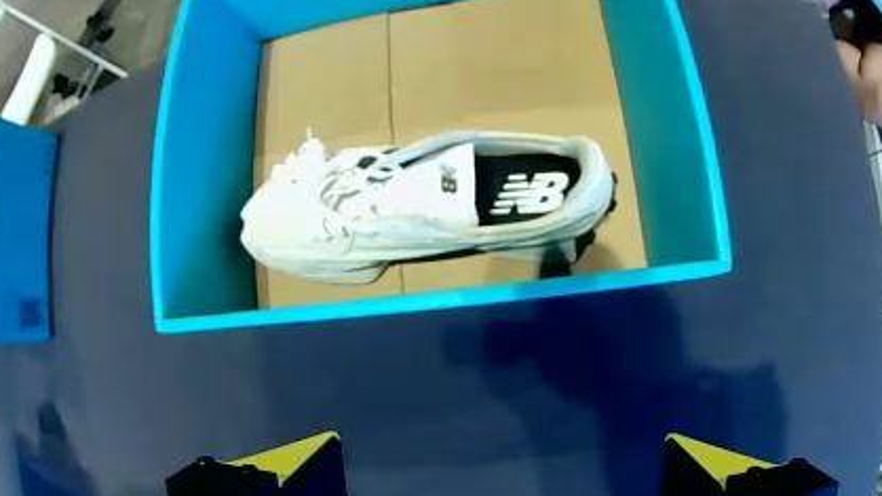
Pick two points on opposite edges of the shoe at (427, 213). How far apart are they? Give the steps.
Real size: about 7.6 cm
Edges: (424, 139), (429, 255)
Size in the image = sqrt((429 - 424)^2 + (255 - 139)^2) = 116 px
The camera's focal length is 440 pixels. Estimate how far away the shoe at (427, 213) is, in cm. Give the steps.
Depth = focal length * real size / size in the image = 440 * 7.6 / 116 = 28.8 cm
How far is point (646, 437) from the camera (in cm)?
37.0
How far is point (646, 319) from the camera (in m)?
0.374
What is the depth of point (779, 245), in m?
0.375
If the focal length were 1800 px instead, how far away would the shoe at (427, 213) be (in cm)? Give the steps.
Depth = focal length * real size / size in the image = 1800 * 7.6 / 116 = 117.9 cm
